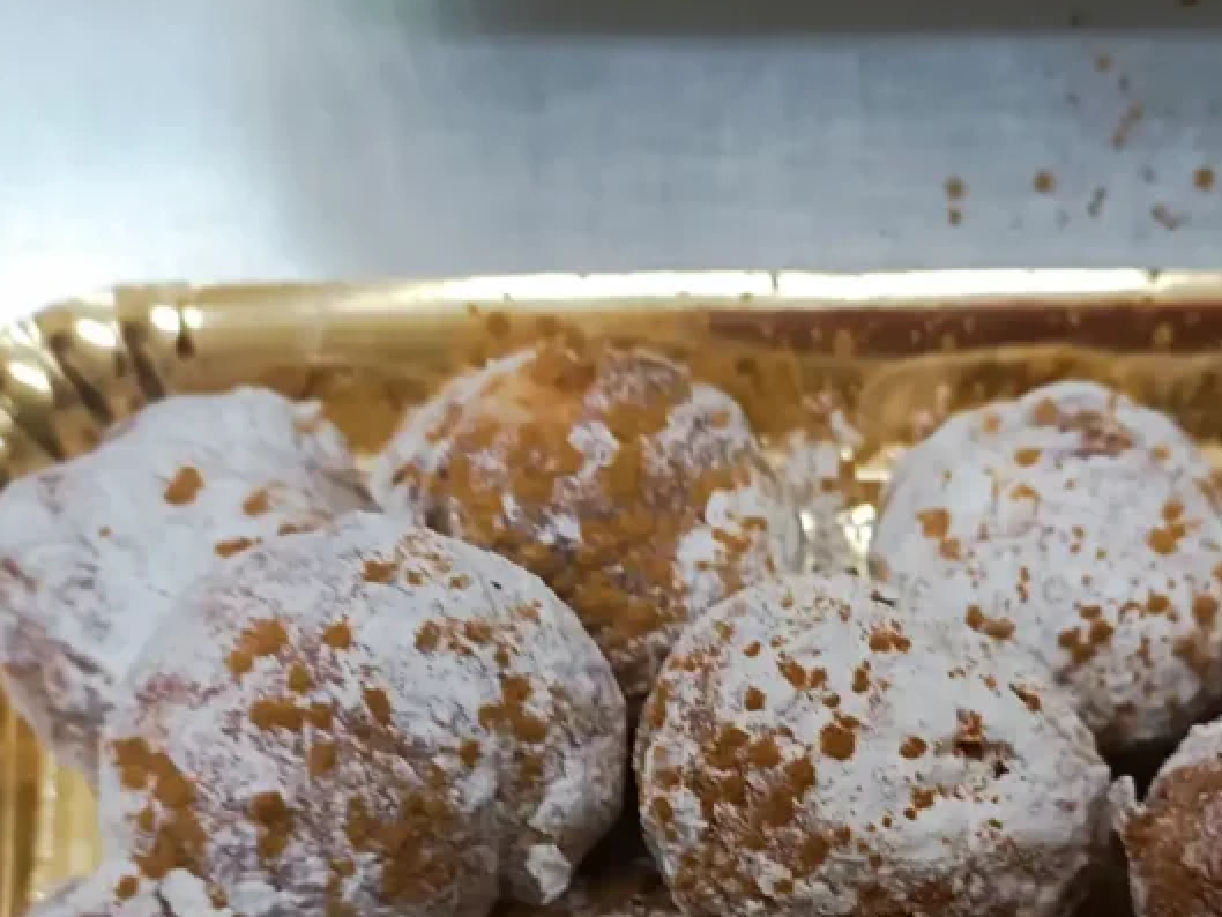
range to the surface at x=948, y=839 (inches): 9.4
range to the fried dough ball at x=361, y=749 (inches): 9.5
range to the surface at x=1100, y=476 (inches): 10.7
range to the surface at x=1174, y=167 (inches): 14.5
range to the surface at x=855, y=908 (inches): 9.5
